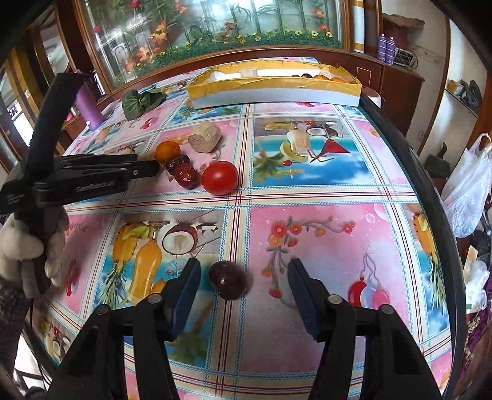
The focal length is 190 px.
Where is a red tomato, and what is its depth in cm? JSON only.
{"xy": [219, 178], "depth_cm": 15.4}
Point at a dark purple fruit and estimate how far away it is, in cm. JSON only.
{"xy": [187, 177], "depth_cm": 17.2}
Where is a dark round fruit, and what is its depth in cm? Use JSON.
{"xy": [226, 275], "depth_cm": 10.9}
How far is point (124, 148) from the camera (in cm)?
26.5
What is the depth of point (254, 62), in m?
0.339
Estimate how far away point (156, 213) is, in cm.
17.3
